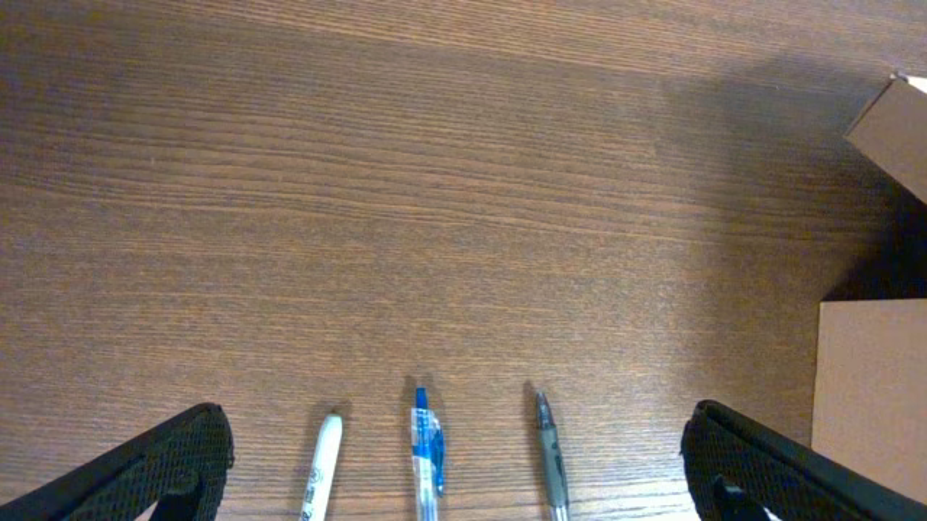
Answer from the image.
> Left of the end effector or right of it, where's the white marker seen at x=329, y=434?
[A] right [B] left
[B]
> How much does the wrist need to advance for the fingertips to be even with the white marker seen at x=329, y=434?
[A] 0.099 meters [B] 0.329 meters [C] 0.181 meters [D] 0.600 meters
[A]
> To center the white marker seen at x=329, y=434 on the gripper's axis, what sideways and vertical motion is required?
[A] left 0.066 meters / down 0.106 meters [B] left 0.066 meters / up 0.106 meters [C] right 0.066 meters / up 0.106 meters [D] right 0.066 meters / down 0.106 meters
[A]
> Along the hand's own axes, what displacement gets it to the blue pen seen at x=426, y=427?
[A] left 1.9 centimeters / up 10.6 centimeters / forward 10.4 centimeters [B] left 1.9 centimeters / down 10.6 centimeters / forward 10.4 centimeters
[B]
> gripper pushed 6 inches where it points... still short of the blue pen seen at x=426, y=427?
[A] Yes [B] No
[B]
